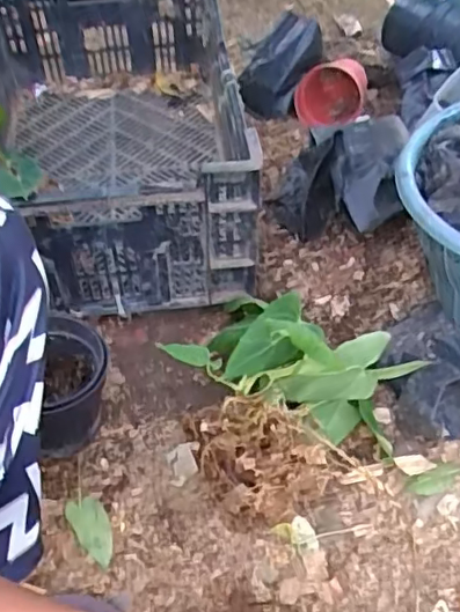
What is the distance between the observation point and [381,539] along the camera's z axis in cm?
69.9

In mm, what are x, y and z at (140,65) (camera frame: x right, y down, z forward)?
(-179, -480, 1324)

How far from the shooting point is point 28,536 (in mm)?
557

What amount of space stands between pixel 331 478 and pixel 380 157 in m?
0.48

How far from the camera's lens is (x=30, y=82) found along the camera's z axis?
1222mm

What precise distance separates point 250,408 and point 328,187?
0.39m

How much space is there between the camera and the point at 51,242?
799 millimetres

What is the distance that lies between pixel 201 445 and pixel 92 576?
0.18 meters

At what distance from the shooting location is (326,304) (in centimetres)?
93.4

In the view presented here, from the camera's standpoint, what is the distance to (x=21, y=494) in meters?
0.55

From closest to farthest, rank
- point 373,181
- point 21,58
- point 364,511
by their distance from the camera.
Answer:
point 364,511
point 373,181
point 21,58

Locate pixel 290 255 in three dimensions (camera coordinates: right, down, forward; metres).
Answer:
(0.088, -0.075, 0.990)

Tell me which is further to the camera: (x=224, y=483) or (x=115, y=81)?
(x=115, y=81)

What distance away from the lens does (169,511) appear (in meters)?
0.73

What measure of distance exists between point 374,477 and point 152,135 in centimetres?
69.5

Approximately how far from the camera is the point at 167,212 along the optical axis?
787 millimetres

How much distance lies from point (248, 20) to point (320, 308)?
93.4 centimetres

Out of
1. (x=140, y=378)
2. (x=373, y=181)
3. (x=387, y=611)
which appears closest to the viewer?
(x=387, y=611)

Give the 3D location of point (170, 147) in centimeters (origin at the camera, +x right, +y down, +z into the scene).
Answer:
(-10.0, -26.7, 111.7)

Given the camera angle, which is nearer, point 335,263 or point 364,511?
point 364,511

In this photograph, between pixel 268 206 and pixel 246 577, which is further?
pixel 268 206

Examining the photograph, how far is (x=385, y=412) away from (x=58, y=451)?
0.40 metres

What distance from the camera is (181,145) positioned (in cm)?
112.3
